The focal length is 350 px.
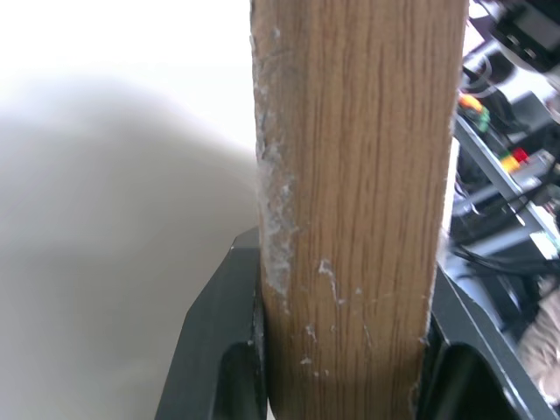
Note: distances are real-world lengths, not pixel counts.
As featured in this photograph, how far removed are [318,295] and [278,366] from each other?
0.055 ft

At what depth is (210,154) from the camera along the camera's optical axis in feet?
0.48

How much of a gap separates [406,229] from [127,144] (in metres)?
0.11

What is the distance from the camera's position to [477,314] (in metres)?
0.06

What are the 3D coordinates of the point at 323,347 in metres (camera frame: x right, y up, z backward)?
(0.007, -0.024, -0.059)

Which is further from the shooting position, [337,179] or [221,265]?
[221,265]

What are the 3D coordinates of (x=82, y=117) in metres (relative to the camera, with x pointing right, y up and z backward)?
(-0.069, 0.033, -0.119)

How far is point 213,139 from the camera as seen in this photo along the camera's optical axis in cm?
15.1

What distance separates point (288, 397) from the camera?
64 millimetres

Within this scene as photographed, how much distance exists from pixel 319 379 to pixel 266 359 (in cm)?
1.0

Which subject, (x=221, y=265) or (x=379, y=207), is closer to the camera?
(x=379, y=207)

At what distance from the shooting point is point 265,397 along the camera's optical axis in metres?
0.06

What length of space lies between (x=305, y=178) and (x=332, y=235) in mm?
10

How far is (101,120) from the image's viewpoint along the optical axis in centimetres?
12.3

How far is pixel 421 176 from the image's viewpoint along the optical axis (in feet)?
0.18

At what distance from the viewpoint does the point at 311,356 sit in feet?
0.20

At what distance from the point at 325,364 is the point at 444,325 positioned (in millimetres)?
22

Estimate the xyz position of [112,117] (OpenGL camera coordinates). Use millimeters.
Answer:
(-62, 35, -127)

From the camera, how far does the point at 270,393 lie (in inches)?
2.62
